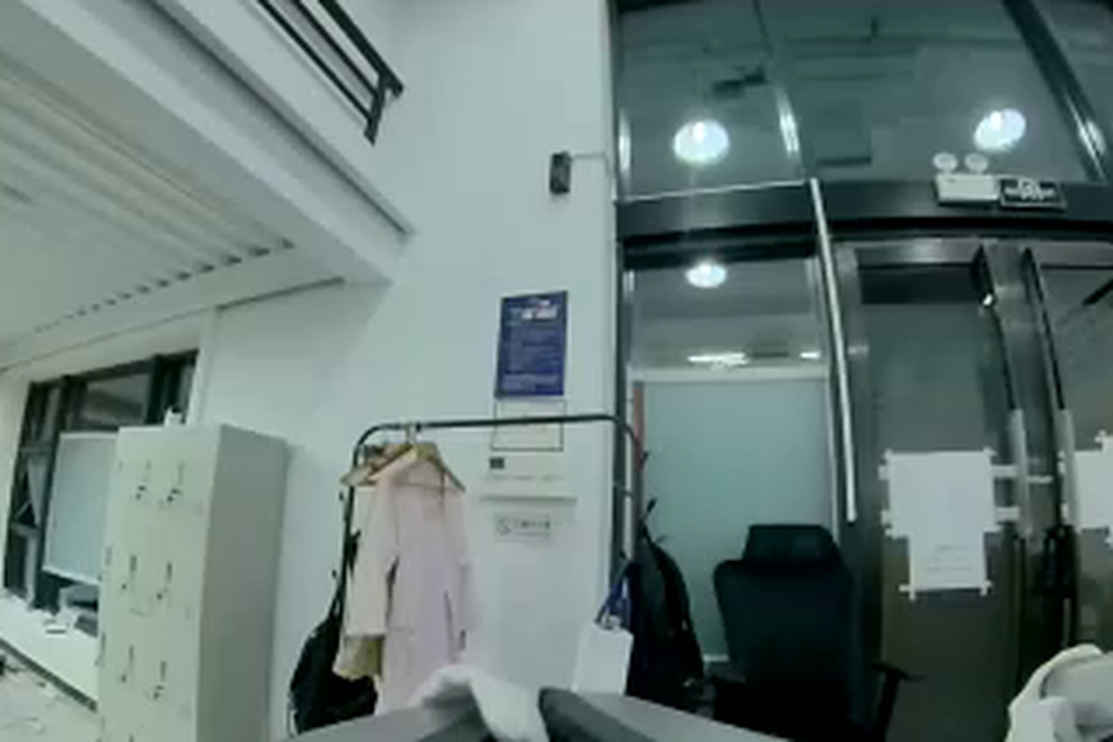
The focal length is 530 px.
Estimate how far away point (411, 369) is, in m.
2.45
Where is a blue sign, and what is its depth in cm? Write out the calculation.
Location: (530, 341)
Endpoints: (530, 295), (530, 400)
Apparent span = 400 - 295 = 105 px
True span ≈ 48.2 cm
Depth = focal length · true span / apparent span = 530 · 48.2 / 105 = 243.3 cm
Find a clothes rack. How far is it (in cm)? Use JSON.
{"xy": [509, 432], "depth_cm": 224.4}
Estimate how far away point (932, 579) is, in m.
1.83
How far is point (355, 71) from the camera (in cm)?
250.8
